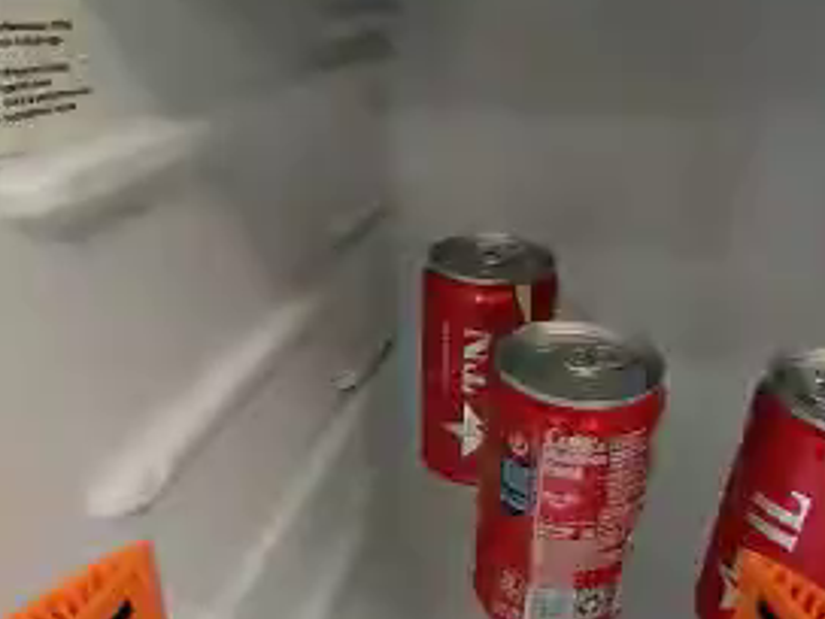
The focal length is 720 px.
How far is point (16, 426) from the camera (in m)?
0.167
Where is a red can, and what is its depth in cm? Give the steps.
Pixel: (580, 386)
Opposite edges: (480, 470), (645, 493)
Size in the image = sqrt((645 - 480)^2 + (493 - 470)^2) = 167 px
Real size ≈ 5.3 cm
Distance from the camera = focal length * real size / size in the image = 720 * 5.3 / 167 = 22.9 cm
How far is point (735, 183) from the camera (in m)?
0.388
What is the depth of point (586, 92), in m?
0.381
